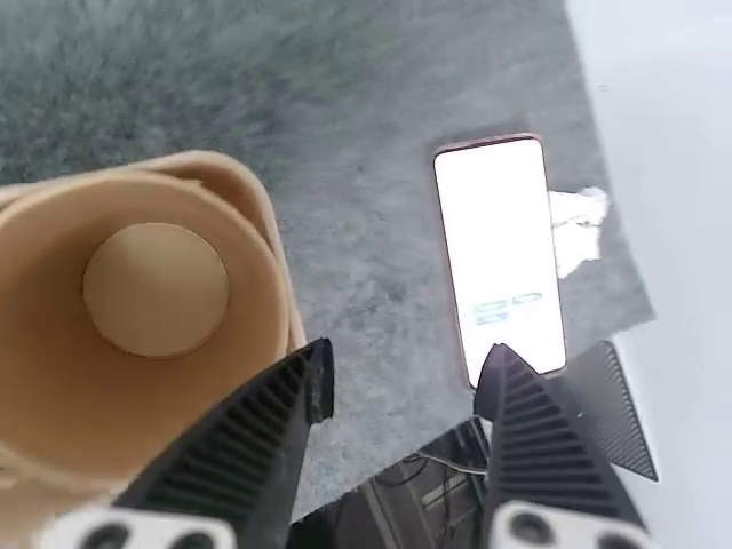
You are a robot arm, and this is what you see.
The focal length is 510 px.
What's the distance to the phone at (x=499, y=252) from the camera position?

354 millimeters

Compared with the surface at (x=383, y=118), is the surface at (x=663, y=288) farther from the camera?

Yep

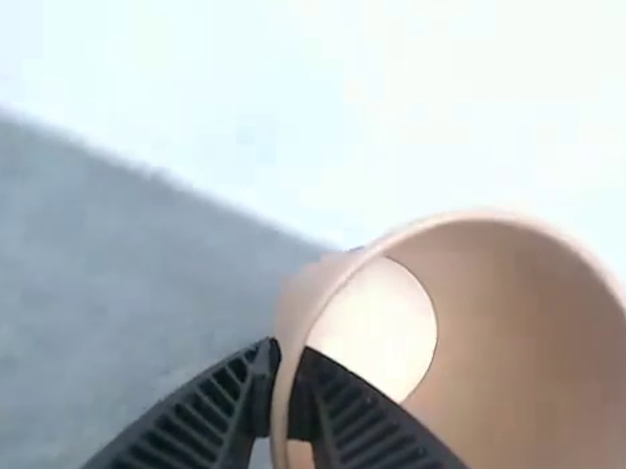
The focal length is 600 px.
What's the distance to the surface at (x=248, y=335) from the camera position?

504 millimeters

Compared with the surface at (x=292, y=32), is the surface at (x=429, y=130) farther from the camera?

Yep

